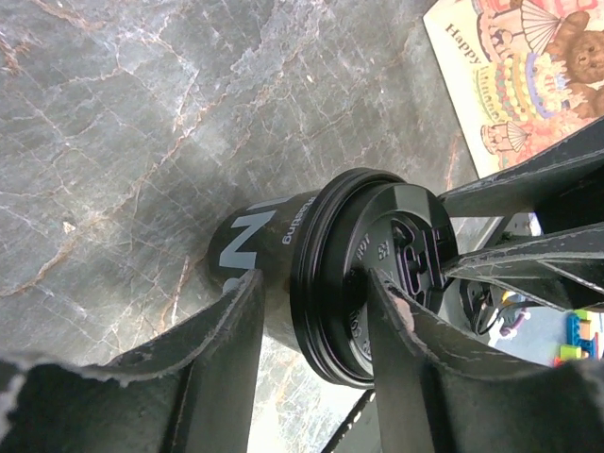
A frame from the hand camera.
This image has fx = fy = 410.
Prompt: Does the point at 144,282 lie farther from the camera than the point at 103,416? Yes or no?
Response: Yes

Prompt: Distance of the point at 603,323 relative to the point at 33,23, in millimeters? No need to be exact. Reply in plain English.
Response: In the real scene, the point at 33,23 and the point at 603,323 are separated by 1132 millimeters, point to point.

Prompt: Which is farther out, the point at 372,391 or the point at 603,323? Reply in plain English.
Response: Seen from the camera, of the point at 372,391 and the point at 603,323 the further one is the point at 603,323.

